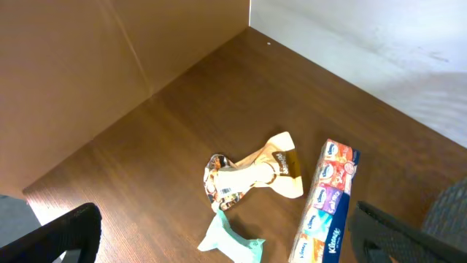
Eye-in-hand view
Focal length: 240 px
lateral gap from the fingertips to the beige snack pouch at [268, 169]: Right 3 in.
forward reach from the gripper tips to the colourful tissue pack at [319, 234]: 9 in.
the colourful tissue pack at [319, 234] offset left or right of the fingertips: Right 6 in.
the teal packet ahead of fingertips along the approach axis: 9 in.
wrist-cam gripper alignment to the teal packet: Right 1 in; down 12 in.
